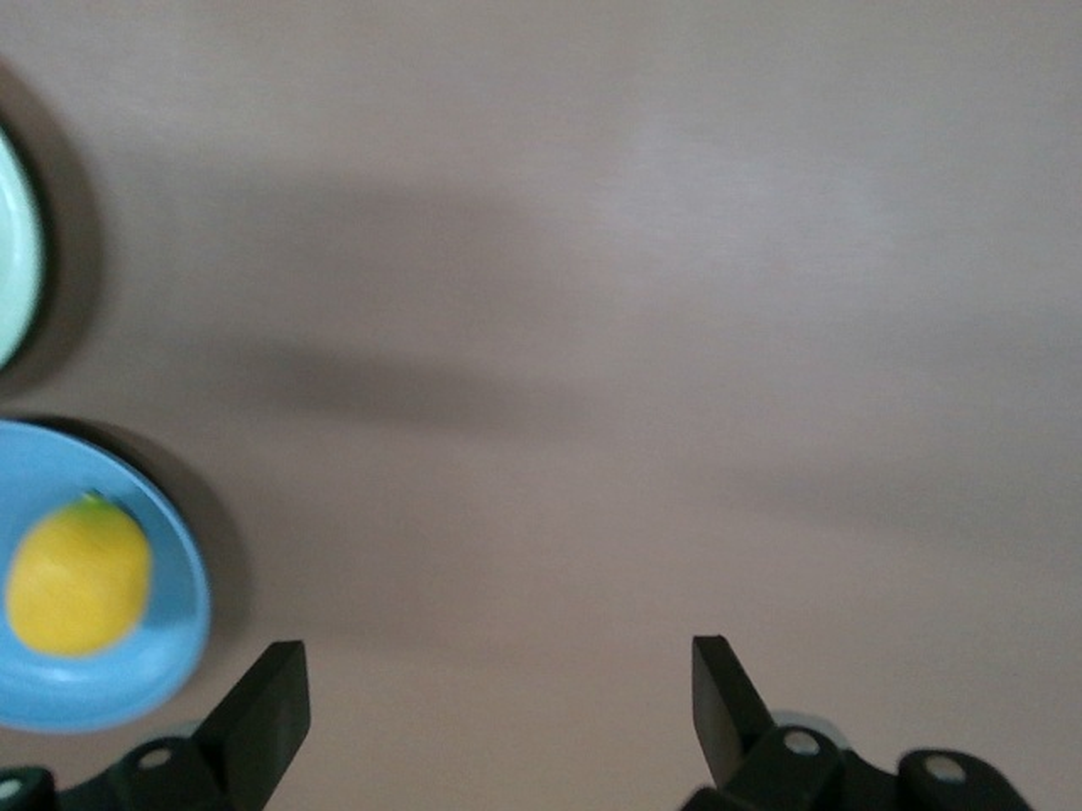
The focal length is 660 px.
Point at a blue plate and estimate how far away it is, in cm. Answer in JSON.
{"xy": [173, 663], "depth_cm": 39.2}
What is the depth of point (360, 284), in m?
0.350
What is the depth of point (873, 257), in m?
0.349
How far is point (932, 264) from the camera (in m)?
0.351
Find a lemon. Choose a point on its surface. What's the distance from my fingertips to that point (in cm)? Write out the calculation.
Where the fingertips would meet: pixel (502, 646), depth ≈ 16.4 cm
Lemon: pixel (76, 578), depth ≈ 33.5 cm
Ahead = object depth − fingertip depth = 33.5 − 16.4 = 17.1 cm
Right of the fingertips ≈ -23.1 cm
Down from the fingertips ≈ 2.9 cm
Straight-line distance = √(ahead² + right² + down²) = √(17.1² + (-23.1)² + 2.9²) = 28.9 cm
